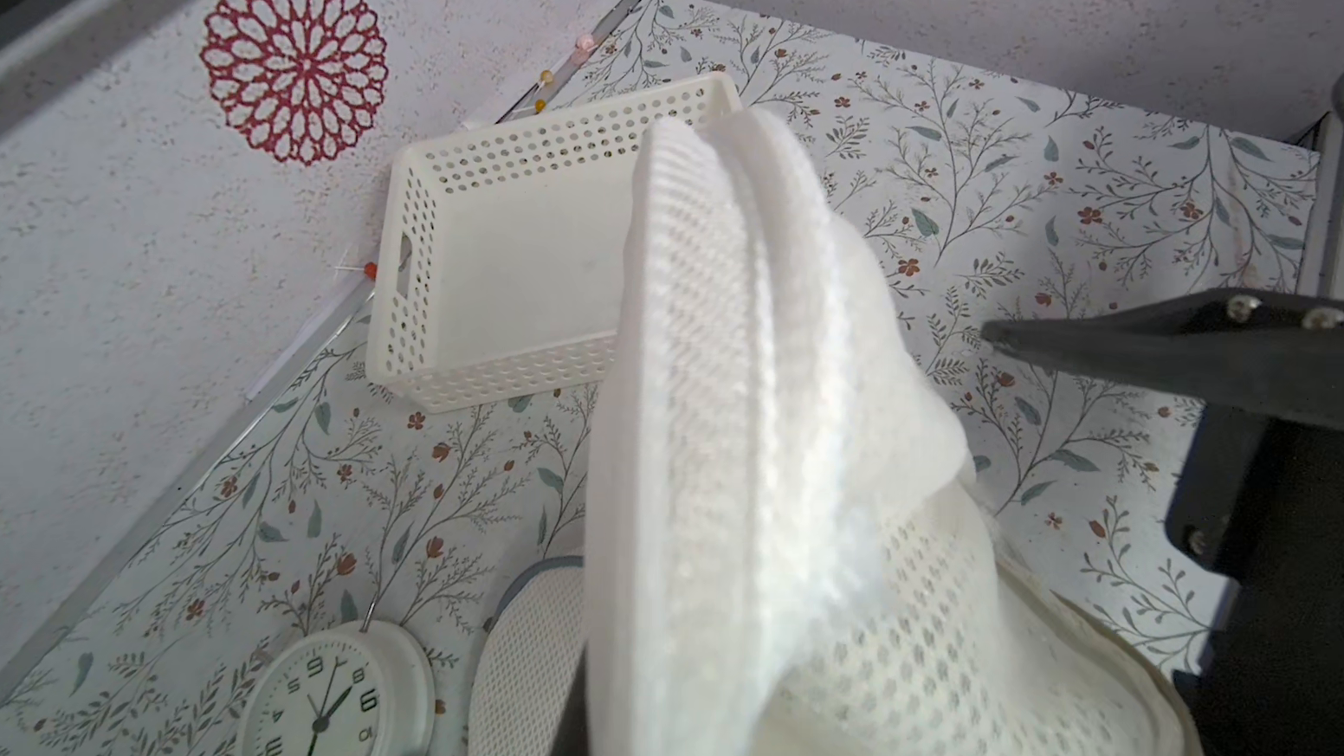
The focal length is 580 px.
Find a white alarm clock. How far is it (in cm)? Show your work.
Location: (339, 717)
Opposite edges: (241, 725), (432, 725)
Size in pixels = 432 - 241 = 191 px
Real size ≈ 11.7 cm
Distance = focal length * real size / size in pixels = 580 * 11.7 / 191 = 35.5 cm
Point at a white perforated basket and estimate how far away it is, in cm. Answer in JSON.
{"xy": [494, 317], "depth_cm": 54.5}
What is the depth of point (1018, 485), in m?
0.416
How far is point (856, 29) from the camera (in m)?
0.718
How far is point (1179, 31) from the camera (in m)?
0.538
